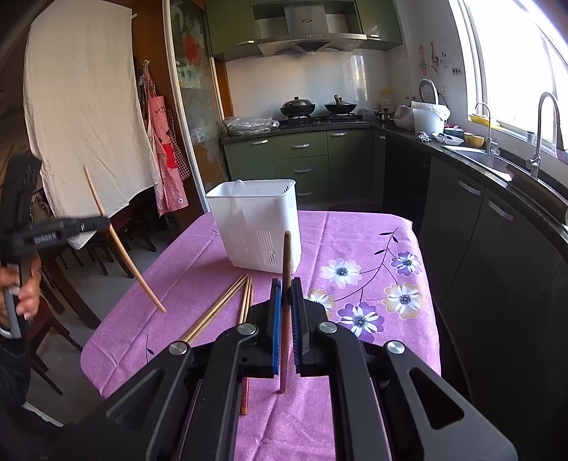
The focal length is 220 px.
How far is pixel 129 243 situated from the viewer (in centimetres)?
206.9

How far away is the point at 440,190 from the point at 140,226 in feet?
8.082

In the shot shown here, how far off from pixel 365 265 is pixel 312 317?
31.8 centimetres

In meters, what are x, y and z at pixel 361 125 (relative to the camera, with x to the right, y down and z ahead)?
(0.655, -0.894, 1.562)

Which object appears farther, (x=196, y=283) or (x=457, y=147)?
(x=457, y=147)

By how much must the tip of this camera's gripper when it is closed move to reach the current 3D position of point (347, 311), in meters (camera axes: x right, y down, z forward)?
(0.096, 0.079, 0.174)

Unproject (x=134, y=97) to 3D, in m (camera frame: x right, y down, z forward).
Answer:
(-0.935, -0.864, 0.938)

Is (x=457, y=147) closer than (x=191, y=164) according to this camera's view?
Yes

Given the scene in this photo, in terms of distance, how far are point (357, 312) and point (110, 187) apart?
1.202 m

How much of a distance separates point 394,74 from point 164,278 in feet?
8.221

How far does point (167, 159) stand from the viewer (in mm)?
1154

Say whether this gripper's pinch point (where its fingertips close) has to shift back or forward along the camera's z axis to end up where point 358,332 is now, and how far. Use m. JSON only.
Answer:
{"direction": "forward", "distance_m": 0.140}

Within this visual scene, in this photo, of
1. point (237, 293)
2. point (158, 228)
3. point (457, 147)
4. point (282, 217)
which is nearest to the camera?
point (282, 217)

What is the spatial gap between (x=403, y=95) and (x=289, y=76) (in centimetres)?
114.1

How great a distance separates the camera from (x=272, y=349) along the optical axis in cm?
7.6

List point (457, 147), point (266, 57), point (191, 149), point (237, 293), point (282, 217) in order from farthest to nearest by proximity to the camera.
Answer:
point (266, 57)
point (191, 149)
point (457, 147)
point (237, 293)
point (282, 217)

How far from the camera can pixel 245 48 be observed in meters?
1.387

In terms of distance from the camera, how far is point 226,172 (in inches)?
73.33

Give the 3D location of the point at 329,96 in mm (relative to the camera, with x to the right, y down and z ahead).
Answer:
(484, -1407, 1876)

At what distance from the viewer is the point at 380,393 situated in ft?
0.190

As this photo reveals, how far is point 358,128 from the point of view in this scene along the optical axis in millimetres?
1580

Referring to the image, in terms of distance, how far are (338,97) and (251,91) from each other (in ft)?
3.037

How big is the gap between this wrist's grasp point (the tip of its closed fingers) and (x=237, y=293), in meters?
0.261

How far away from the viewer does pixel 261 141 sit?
5.575 ft

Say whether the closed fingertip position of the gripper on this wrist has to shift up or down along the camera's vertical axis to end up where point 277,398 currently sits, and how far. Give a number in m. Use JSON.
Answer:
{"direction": "down", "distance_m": 0.161}

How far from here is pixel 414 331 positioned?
0.245 m

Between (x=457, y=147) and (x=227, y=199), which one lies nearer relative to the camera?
(x=227, y=199)
